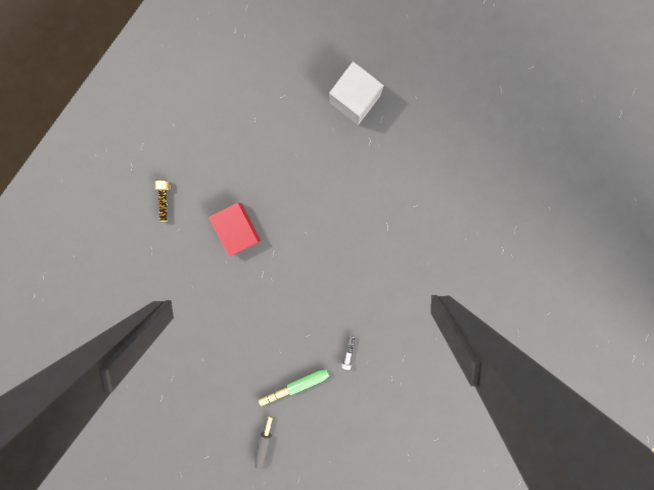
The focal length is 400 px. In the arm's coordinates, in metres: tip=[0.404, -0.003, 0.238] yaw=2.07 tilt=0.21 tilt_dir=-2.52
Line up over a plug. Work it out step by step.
Plug: at (296, 386)
Going straight down, the gripper lands at: (327, 248)
Offset right in the picture ≈ -0.029 m
Offset up in the picture ≈ -0.123 m
Picture right, in the arm's axes = (cos(yaw), sin(yaw)) = (cos(2.07), sin(2.07)) = (-0.479, 0.878)
Picture up, in the arm's axes = (-sin(yaw), cos(yaw)) = (-0.878, -0.479)
Move = offset right × picture right + offset up × picture up = -0.029 × (-0.479, 0.878) + (-0.123) × (-0.878, -0.479) = (0.122, 0.033) m
Goal = tip + move = (0.404, -0.003) + (0.122, 0.033) = (0.526, 0.030) m
Length of the move = √(0.122² + 0.033²) = 0.126 m
Lined up to begin with (within 0.02 m)? 0.126 ≥ 0.02, so no
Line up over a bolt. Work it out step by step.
Bolt: at (348, 354)
Going straight down, the gripper lands at: (327, 248)
Offset right in the picture ≈ 0.018 m
Offset up in the picture ≈ -0.095 m
Picture right, in the arm's axes = (cos(yaw), sin(yaw)) = (cos(2.07), sin(2.07)) = (-0.479, 0.878)
Picture up, in the arm's axes = (-sin(yaw), cos(yaw)) = (-0.878, -0.479)
Move = offset right × picture right + offset up × picture up = 0.018 × (-0.479, 0.878) + (-0.095) × (-0.878, -0.479) = (0.075, 0.061) m
Goal = tip + move = (0.404, -0.003) + (0.075, 0.061) = (0.479, 0.058) m
Length of the move = √(0.075² + 0.061²) = 0.097 m
Lined up to begin with (within 0.02 m)? 0.097 ≥ 0.02, so no
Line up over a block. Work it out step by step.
Block: at (235, 229)
Going straight down, the gripper lands at: (327, 248)
Offset right in the picture ≈ -0.079 m
Offset up in the picture ≈ 0.019 m
Picture right, in the arm's axes = (cos(yaw), sin(yaw)) = (cos(2.07), sin(2.07)) = (-0.479, 0.878)
Picture up, in the arm's axes = (-sin(yaw), cos(yaw)) = (-0.878, -0.479)
Move = offset right × picture right + offset up × picture up = -0.079 × (-0.479, 0.878) + 0.019 × (-0.878, -0.479) = (0.021, -0.078) m
Goal = tip + move = (0.404, -0.003) + (0.021, -0.078) = (0.425, -0.081) m
Length of the move = √(0.021² + (-0.078)²) = 0.081 m
Lined up to begin with (within 0.02 m)? 0.081 ≥ 0.02, so no
